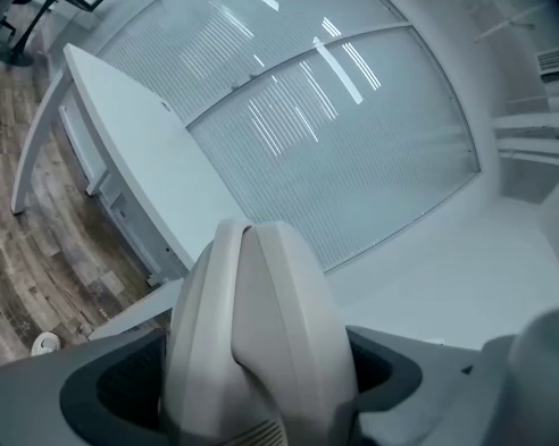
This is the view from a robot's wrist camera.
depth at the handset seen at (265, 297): 7.3 centimetres.
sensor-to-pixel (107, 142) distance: 21.2 centimetres.
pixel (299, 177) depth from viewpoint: 85.8 centimetres.
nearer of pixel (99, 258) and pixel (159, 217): Pixel (159, 217).
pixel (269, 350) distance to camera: 5.9 centimetres.
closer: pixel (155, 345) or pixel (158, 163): Pixel (155, 345).
